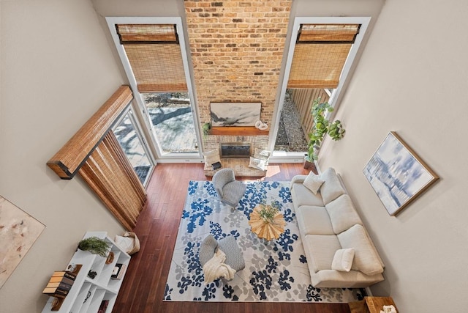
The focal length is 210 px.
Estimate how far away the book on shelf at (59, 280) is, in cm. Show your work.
Edge pixels: (49, 279), (74, 281)
Real span ~ 28.3 cm
Span in pixels = sqrt((74 - 49)**2 + (281 - 279)**2) = 25 px
Distance from the camera = focal length * real span / span in pixels = 210 * 28.3 / 25 = 237.7 cm
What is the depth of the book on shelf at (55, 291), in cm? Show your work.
Edge pixels: (43, 290), (68, 292)
Real span ~ 28.1 cm
Span in pixels = sqrt((68 - 43)**2 + (292 - 290)**2) = 25 px
Distance from the camera = focal length * real span / span in pixels = 210 * 28.1 / 25 = 236.0 cm
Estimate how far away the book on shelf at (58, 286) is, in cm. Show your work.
Edge pixels: (46, 285), (71, 286)
Real span ~ 28.2 cm
Span in pixels = sqrt((71 - 46)**2 + (286 - 285)**2) = 25 px
Distance from the camera = focal length * real span / span in pixels = 210 * 28.2 / 25 = 236.9 cm
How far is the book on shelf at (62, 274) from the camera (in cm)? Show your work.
Edge pixels: (53, 273), (76, 276)
Real span ~ 27.3 cm
Span in pixels = sqrt((76 - 53)**2 + (276 - 273)**2) = 23 px
Distance from the camera = focal length * real span / span in pixels = 210 * 27.3 / 23 = 249.3 cm
